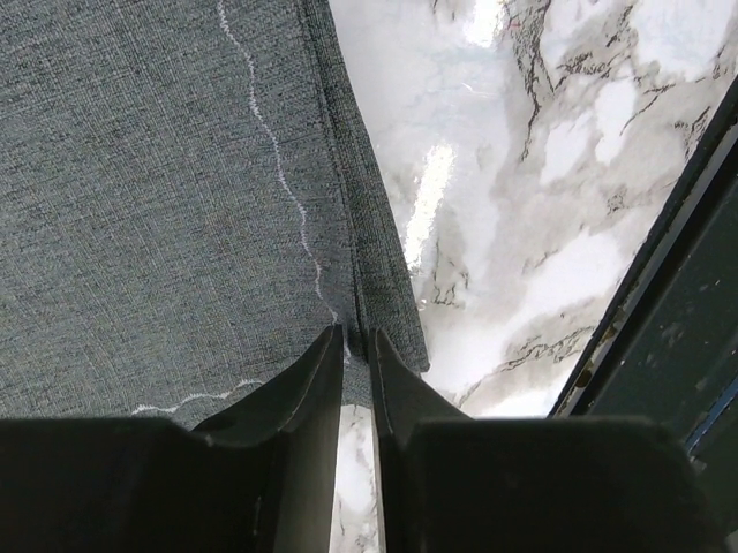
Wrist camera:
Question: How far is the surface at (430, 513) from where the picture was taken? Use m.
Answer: Somewhere near 0.029 m.

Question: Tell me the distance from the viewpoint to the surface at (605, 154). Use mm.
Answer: 160 mm, roughly.

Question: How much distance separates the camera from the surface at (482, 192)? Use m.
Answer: I'd say 0.163 m.

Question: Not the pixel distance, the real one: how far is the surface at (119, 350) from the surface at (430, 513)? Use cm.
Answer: Straight line: 17.4 cm.

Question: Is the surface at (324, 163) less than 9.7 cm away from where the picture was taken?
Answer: no

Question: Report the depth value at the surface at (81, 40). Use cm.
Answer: I'd say 12.9 cm.

